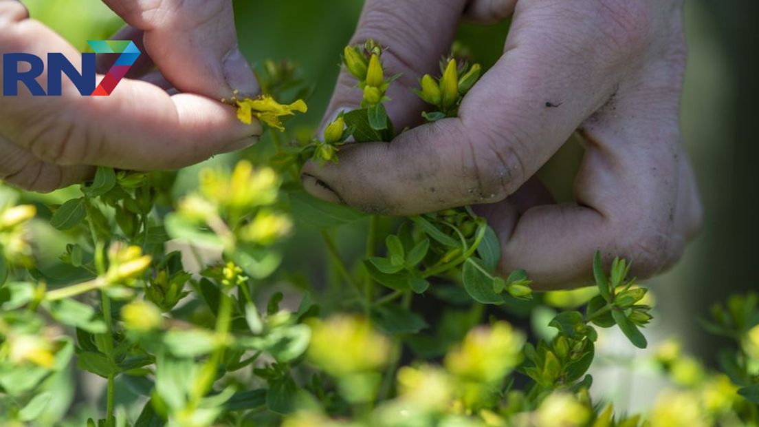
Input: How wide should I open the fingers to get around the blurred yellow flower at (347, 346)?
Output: 1.7 centimetres
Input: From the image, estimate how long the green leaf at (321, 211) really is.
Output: 2.2 centimetres
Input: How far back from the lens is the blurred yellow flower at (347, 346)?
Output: 27.2 centimetres
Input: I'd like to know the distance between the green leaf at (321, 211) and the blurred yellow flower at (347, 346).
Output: 9.3 centimetres
